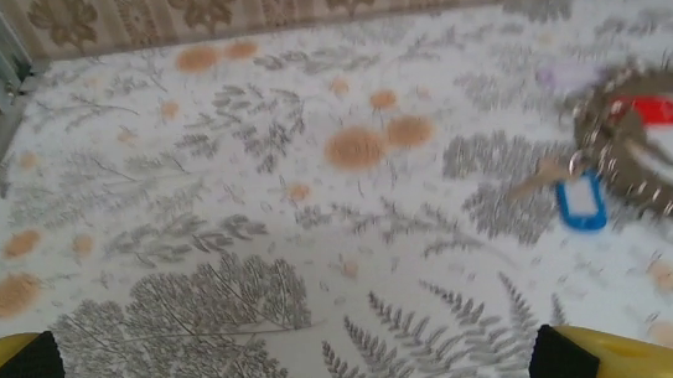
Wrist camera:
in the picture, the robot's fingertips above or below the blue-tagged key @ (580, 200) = Below
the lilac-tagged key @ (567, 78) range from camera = 35.7 centimetres
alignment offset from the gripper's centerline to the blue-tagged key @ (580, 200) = Right 17.5 centimetres, down 6.7 centimetres
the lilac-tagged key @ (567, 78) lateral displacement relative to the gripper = Right 20.7 centimetres
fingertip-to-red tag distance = 34.8 centimetres
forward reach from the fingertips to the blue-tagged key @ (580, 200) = 18.4 centimetres
